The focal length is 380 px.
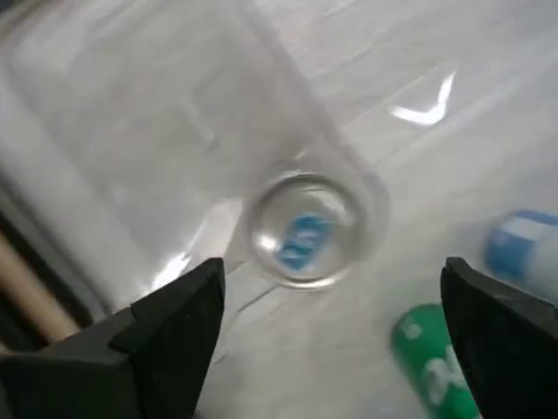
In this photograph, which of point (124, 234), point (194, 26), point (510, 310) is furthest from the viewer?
point (124, 234)

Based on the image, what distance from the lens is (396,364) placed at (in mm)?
328

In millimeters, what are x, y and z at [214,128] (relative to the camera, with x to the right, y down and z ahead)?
(-49, -62, 291)

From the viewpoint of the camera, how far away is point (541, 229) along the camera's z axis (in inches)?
9.85

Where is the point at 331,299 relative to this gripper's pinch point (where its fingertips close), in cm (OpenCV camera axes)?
(2.9, 5.6, 20.8)

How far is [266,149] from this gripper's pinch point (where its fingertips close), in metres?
0.199

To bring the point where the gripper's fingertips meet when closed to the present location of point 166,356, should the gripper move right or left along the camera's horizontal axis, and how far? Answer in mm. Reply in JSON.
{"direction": "left", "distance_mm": 38}

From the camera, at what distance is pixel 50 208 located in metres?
0.299

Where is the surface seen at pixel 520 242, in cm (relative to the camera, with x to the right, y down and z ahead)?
(17.5, 2.4, 26.1)

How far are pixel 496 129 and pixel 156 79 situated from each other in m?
0.269

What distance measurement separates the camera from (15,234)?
0.299m

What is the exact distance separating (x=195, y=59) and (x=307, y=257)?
6.87 inches

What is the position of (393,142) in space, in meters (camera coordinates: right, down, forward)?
(0.091, -0.053, 0.295)

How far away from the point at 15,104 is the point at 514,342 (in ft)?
1.105

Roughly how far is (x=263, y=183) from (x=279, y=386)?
0.180 m

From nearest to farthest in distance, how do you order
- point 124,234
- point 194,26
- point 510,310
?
point 510,310, point 194,26, point 124,234

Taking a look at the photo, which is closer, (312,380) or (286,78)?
(286,78)

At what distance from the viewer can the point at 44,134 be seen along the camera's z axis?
289mm

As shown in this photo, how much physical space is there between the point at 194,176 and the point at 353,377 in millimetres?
222

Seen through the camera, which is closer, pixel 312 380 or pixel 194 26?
pixel 194 26

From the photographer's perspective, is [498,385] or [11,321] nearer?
[498,385]

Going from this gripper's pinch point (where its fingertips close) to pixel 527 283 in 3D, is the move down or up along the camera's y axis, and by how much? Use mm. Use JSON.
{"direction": "down", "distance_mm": 31}

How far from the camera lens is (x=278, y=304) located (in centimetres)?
31.7

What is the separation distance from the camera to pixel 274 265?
0.311m

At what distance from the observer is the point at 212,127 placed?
0.953ft

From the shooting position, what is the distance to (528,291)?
0.254 m

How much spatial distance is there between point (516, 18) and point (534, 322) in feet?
1.002
